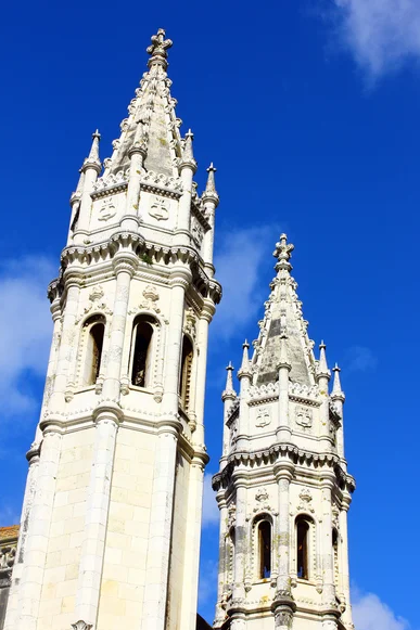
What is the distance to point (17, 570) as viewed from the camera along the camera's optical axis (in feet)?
84.2

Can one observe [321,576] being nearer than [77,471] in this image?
No

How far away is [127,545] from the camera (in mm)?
24357

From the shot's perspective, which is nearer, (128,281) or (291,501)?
(128,281)

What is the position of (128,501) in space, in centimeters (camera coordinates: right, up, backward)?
(-161, -369, -2487)

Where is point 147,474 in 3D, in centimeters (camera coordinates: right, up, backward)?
(-127, -322, -2539)

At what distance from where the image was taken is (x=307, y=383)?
4243 cm

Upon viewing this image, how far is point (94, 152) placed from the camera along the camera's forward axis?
3100cm

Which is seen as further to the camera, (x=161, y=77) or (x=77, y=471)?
(x=161, y=77)

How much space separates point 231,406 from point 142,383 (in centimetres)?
1547

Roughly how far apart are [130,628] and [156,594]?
2.67 feet

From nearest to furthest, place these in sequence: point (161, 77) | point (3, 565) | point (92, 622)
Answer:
point (92, 622), point (3, 565), point (161, 77)

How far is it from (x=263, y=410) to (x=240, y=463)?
2194mm

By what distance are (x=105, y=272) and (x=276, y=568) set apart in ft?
43.3

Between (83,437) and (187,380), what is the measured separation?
10.7ft

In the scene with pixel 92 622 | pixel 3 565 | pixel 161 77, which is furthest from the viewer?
pixel 161 77

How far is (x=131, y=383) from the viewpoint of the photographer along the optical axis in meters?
26.8

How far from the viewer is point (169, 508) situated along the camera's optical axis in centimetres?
2498

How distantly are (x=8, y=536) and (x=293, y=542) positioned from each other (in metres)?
12.4

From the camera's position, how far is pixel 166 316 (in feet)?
90.7

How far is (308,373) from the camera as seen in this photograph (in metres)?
42.8

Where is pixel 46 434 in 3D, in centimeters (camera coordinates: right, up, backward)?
(-340, -248, -2607)

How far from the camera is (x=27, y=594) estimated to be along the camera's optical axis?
24.0 metres
